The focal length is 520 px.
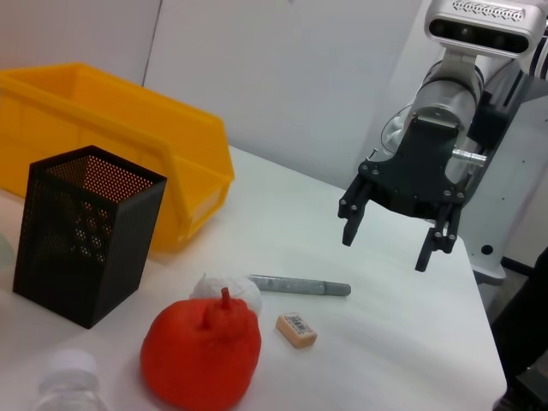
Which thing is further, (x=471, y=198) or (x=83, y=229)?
(x=471, y=198)

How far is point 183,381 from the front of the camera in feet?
1.115

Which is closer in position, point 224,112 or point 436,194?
point 436,194

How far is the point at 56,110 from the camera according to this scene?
1.577 feet

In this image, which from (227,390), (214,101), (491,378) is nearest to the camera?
(227,390)

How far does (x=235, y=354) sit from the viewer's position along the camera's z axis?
1.133 feet

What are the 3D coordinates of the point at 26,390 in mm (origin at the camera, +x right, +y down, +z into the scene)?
(-152, 115, 331)

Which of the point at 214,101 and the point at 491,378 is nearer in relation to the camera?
the point at 491,378

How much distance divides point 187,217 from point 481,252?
1.816 m

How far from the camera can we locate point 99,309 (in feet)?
1.312

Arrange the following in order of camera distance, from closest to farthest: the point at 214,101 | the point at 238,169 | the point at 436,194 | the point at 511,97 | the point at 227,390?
the point at 227,390 → the point at 436,194 → the point at 238,169 → the point at 214,101 → the point at 511,97

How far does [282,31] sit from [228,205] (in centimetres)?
35.6

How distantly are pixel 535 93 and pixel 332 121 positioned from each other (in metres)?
1.253

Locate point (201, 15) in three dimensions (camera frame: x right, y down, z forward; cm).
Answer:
(-11.2, -32.3, 88.1)

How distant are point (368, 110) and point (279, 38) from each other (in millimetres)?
194

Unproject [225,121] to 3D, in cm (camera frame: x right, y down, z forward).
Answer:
(-7.7, -15.6, 93.9)

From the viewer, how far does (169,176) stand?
475 mm

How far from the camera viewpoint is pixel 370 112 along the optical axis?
897 millimetres

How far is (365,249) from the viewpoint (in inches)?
27.28

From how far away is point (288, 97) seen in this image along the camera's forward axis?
90.6 cm

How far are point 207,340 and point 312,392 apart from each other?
0.121m

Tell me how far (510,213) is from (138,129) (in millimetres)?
1829

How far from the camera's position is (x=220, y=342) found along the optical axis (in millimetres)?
339
